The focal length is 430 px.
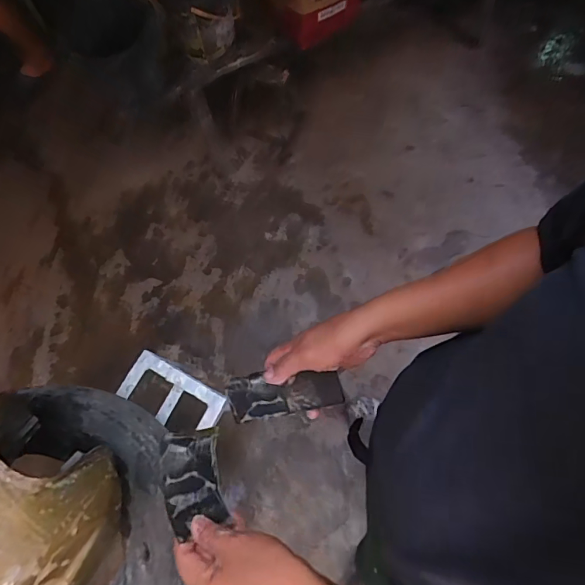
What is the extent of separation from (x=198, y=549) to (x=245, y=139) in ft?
5.110

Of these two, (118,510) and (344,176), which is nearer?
(118,510)

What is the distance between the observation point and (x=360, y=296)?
1.549 metres

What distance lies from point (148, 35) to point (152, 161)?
1.811ft

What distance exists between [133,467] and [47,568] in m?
0.191

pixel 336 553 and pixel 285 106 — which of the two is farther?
pixel 285 106

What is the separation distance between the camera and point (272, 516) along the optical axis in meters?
1.366

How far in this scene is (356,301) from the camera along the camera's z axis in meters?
1.530

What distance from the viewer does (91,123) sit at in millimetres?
1538

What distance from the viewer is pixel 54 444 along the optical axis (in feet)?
2.217

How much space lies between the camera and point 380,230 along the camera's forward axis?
160.7 centimetres

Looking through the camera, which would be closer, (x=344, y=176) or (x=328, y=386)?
(x=328, y=386)

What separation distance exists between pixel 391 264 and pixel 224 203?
2.337ft

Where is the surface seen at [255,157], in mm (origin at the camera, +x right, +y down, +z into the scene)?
(-157, -589, 1793)

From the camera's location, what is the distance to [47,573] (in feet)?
1.613

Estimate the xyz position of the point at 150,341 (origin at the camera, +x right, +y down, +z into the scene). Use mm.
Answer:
(-503, 167, 1526)

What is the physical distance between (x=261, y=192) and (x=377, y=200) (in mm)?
480

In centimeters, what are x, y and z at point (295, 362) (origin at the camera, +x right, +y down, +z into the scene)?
(0.4, 7.7, 48.7)

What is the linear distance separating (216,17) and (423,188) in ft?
3.113

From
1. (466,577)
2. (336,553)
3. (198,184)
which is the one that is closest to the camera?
(466,577)

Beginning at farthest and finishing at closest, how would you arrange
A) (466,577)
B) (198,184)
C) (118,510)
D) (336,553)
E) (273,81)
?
1. (198,184)
2. (273,81)
3. (336,553)
4. (118,510)
5. (466,577)

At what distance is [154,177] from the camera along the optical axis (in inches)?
69.63

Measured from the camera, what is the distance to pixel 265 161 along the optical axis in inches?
71.48
